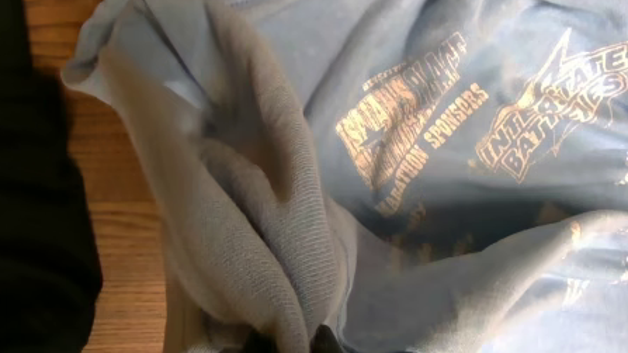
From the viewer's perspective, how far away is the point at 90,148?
0.809 feet

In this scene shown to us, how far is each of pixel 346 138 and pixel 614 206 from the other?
197mm

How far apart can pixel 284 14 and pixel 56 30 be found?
11.7 cm

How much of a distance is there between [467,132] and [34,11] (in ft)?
0.813

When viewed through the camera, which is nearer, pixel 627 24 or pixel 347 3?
pixel 347 3

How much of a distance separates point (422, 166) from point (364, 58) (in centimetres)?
7.5

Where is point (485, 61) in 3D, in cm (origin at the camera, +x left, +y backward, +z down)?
(-9.9, -26.9, -6.7)

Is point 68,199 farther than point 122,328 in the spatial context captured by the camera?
No

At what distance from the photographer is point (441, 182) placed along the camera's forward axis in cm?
28.9

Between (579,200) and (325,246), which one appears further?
(579,200)

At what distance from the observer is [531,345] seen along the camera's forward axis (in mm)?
350

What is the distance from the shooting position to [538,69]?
27.6 centimetres

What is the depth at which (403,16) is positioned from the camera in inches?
9.96

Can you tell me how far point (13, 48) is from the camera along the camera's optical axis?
0.726 feet

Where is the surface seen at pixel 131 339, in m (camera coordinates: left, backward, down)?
(0.118, -0.286, 0.105)

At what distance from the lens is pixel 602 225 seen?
12.39 inches

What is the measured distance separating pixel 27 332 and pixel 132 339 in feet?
0.201

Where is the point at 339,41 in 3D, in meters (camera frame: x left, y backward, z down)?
(-0.014, -0.252, -0.074)

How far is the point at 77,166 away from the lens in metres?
0.249

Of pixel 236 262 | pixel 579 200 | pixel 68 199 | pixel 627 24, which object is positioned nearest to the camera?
pixel 236 262

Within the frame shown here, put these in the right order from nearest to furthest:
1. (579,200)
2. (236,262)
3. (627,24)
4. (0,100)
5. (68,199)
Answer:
(236,262) < (0,100) < (68,199) < (627,24) < (579,200)

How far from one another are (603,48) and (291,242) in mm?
263

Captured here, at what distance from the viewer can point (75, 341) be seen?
26.0cm
